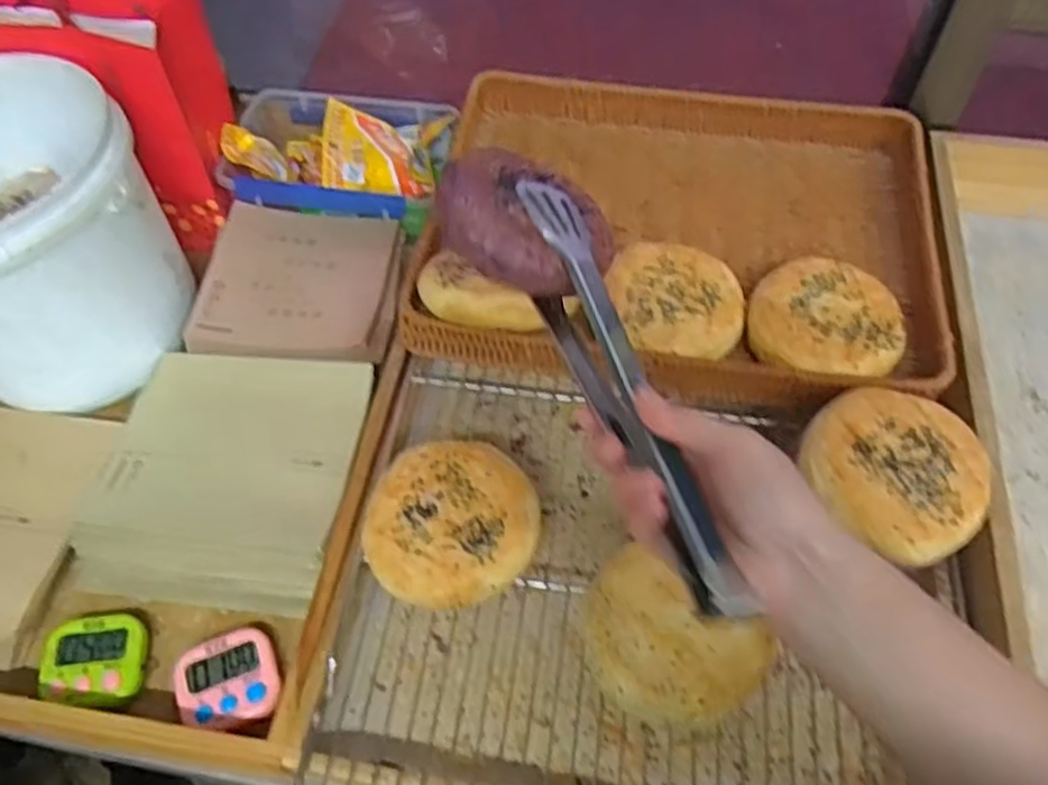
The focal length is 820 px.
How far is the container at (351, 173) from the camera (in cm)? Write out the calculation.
Opposite edges: (222, 127), (437, 173)
Actual span ≈ 20.8 cm
Apparent span = √((437 − 222)² + (173 − 127)²) = 220 px
Depth = focal length × actual span / apparent span = 820 × 20.8 / 220 = 77.5 cm
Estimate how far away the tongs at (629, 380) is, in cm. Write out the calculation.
Opposite edges: (535, 180), (735, 617)
Actual span ≈ 25.4 cm
Apparent span = √((735 − 535)² + (617 − 180)²) = 481 px
Depth = focal length × actual span / apparent span = 820 × 25.4 / 481 = 43.3 cm
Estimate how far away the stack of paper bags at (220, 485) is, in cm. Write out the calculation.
Opposite edges: (85, 585), (372, 366)
Actual span ≈ 27.0 cm
Apparent span = √((372 − 85)² + (585 − 366)²) = 361 px
Depth = focal length × actual span / apparent span = 820 × 27.0 / 361 = 61.3 cm
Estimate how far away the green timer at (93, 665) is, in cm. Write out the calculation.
Opposite edges: (40, 659), (148, 659)
Actual span ≈ 7.2 cm
Apparent span = 148 − 40 = 108 px
Depth = focal length × actual span / apparent span = 820 × 7.2 / 108 = 54.7 cm
